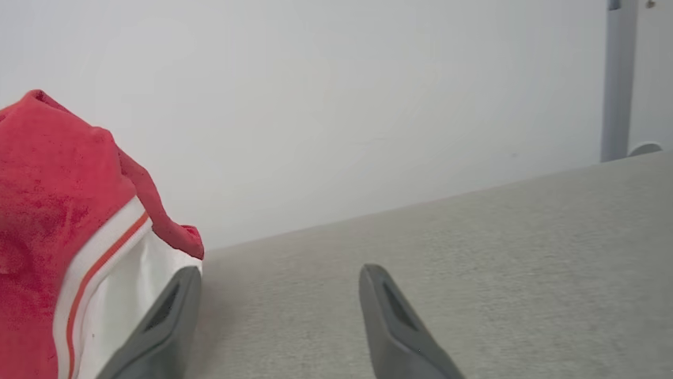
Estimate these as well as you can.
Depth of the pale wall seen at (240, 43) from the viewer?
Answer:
457 millimetres
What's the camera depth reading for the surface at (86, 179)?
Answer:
189 millimetres
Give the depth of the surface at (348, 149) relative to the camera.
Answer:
530 millimetres
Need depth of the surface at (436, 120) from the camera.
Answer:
522 millimetres
